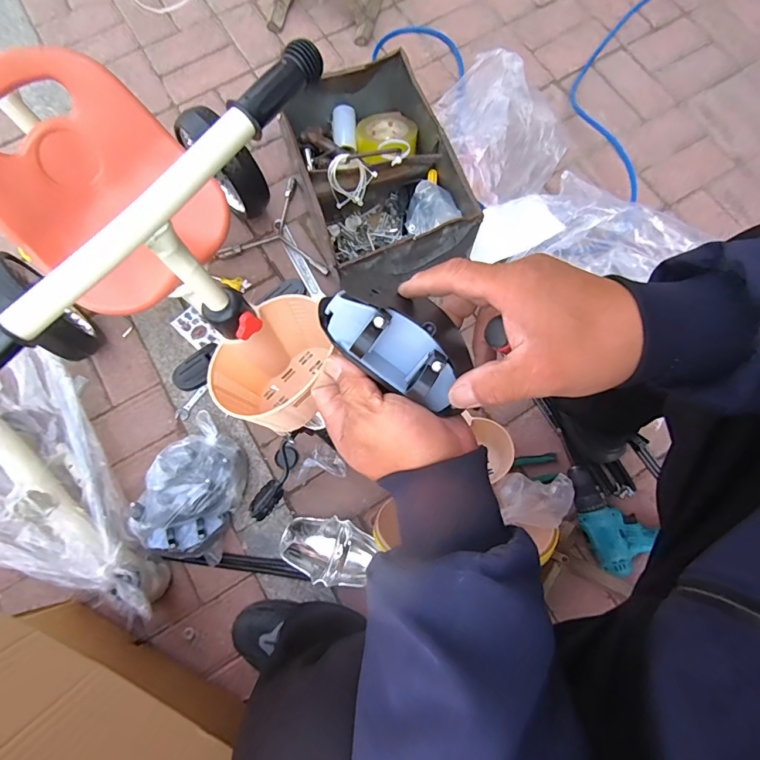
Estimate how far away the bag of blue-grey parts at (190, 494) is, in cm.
74.7
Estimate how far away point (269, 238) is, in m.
0.904
